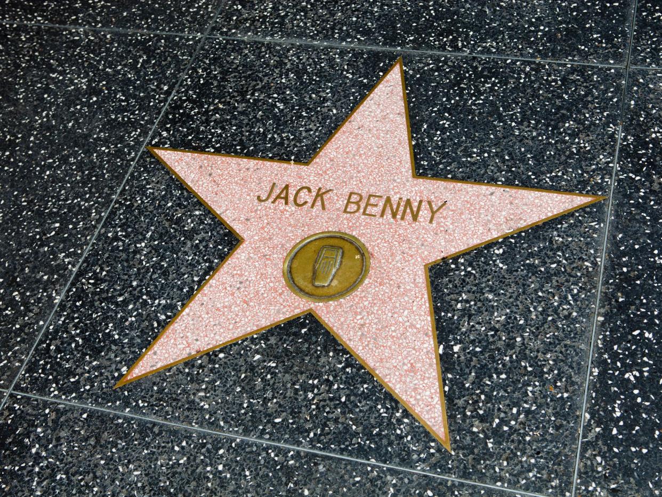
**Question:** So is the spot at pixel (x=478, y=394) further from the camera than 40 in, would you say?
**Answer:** yes

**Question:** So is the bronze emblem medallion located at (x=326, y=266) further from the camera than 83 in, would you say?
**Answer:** no

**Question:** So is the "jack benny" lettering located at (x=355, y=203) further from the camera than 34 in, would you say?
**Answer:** yes

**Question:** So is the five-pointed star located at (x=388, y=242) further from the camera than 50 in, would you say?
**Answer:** yes

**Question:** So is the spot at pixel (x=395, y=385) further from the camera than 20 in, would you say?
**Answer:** yes

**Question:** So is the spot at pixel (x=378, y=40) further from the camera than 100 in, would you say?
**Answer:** no

